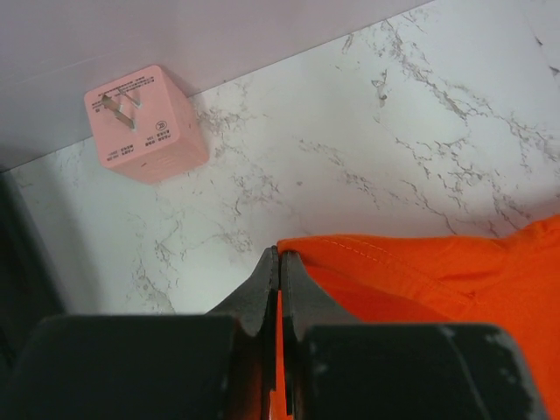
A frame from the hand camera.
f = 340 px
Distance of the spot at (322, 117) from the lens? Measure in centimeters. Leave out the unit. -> 27.8
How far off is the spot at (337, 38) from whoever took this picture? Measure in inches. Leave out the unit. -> 11.1
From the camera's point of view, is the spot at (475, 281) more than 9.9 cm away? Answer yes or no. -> Yes
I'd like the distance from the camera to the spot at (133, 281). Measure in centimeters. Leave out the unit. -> 28.6
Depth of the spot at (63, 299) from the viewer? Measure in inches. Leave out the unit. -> 11.2
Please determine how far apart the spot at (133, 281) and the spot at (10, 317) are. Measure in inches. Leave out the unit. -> 3.3
